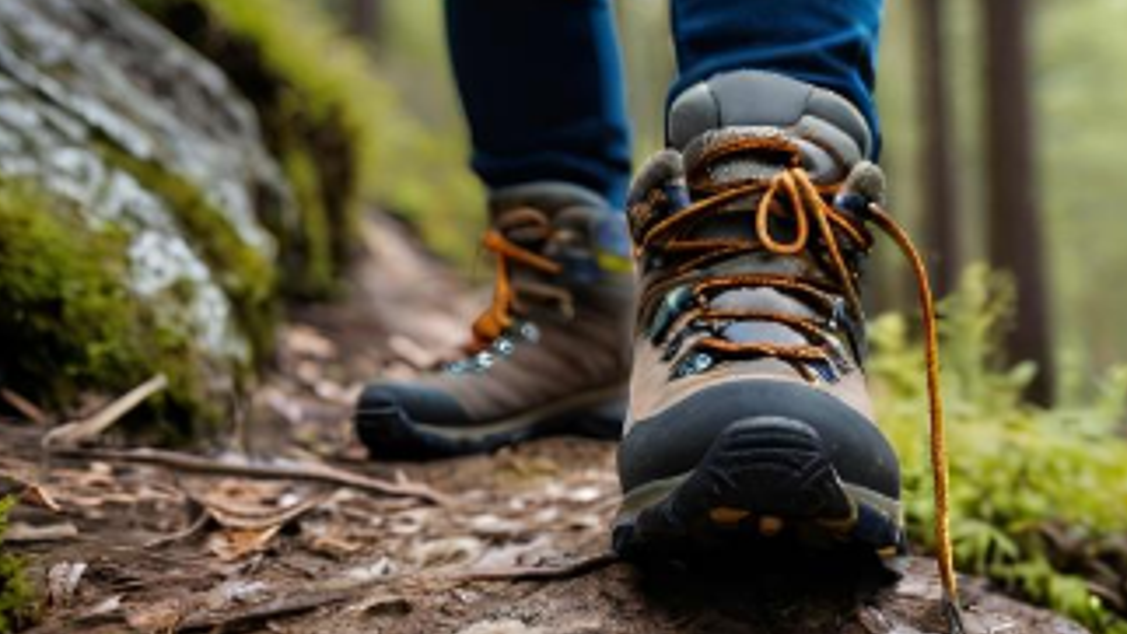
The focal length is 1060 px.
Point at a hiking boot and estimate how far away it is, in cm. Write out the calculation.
Location: (754, 327)
Endpoints: (750, 537), (757, 75)
Apparent span = √((757 − 750)² + (537 − 75)²) = 462 px
Actual span ≈ 20.0 cm
Depth = focal length × actual span ÷ apparent span = 1060 × 20.0 ÷ 462 = 45.9 cm
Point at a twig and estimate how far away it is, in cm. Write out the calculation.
Location: (260, 471)
Endpoints: (57, 450), (446, 499)
Apparent span = √((446 − 57)² + (499 − 450)²) = 392 px
Actual span ≈ 21.4 cm
Depth = focal length × actual span ÷ apparent span = 1060 × 21.4 ÷ 392 = 57.9 cm
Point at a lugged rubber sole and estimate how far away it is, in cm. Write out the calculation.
Location: (757, 499)
Endpoints: (621, 506), (894, 499)
Apparent span = √((894 − 621)² + (506 − 499)²) = 273 px
Actual span ≈ 9.6 cm
Depth = focal length × actual span ÷ apparent span = 1060 × 9.6 ÷ 273 = 37.3 cm
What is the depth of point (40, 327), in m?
0.601
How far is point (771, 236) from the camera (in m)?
0.470
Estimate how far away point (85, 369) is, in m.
0.616
